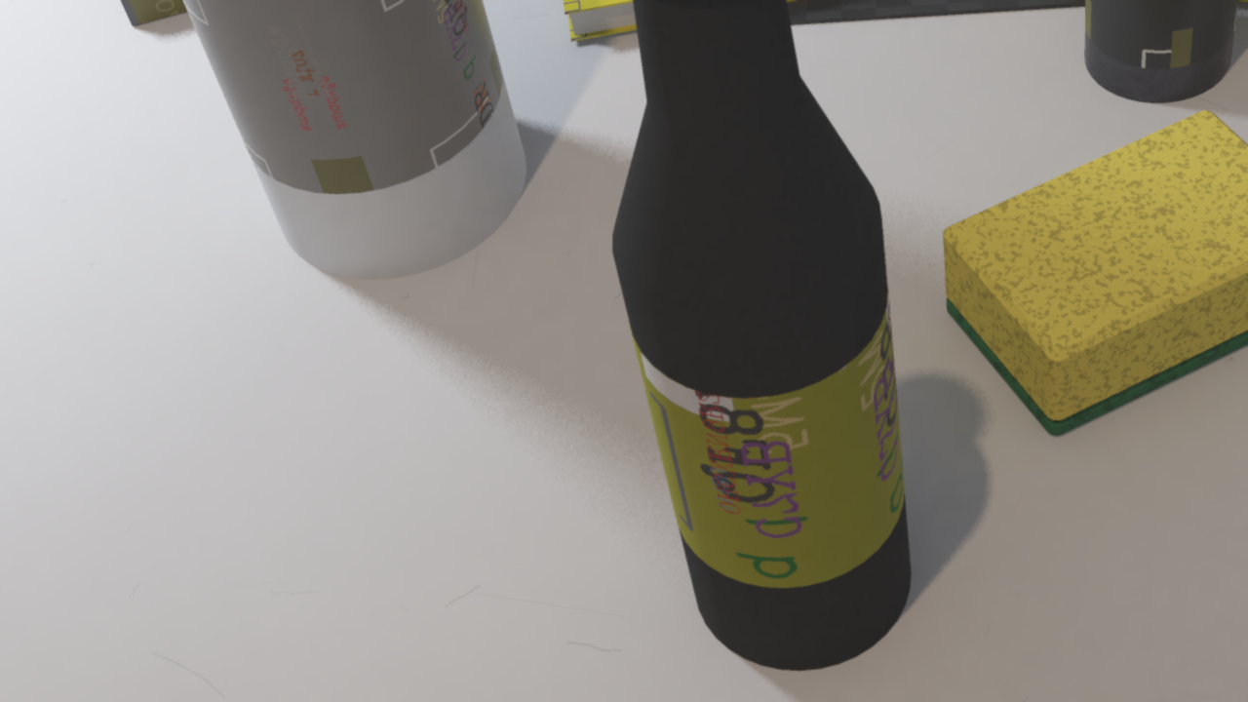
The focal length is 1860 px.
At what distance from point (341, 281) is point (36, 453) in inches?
4.40

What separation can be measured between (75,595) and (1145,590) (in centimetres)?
30.6

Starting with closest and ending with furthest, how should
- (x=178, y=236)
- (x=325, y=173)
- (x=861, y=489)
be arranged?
(x=861, y=489) < (x=325, y=173) < (x=178, y=236)

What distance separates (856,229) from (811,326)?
0.023 m

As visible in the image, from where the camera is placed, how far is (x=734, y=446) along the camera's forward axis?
42.4cm

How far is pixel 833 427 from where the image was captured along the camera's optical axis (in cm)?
42.3

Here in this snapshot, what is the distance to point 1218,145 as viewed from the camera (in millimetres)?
546

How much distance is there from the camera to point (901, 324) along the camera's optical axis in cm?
56.8

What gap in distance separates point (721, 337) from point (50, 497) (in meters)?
0.274

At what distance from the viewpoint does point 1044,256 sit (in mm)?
528

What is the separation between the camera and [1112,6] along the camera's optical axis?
59.3 centimetres

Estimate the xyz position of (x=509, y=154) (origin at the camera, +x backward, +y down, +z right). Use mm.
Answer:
(-619, -65, -38)

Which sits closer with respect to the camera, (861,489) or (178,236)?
(861,489)

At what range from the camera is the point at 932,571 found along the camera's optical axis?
0.509 metres

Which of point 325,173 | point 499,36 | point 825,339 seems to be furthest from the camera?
point 499,36

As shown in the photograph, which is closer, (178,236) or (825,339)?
(825,339)

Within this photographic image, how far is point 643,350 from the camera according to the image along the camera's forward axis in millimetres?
421

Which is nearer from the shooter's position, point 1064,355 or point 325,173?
point 1064,355

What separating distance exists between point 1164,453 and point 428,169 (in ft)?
0.784

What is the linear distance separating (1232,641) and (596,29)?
323 millimetres

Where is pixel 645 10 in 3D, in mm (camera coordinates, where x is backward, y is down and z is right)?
(-355, -65, 4)

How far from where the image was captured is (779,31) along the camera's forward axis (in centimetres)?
36.1

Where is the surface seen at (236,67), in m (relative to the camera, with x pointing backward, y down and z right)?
(-0.559, -0.085, -0.116)
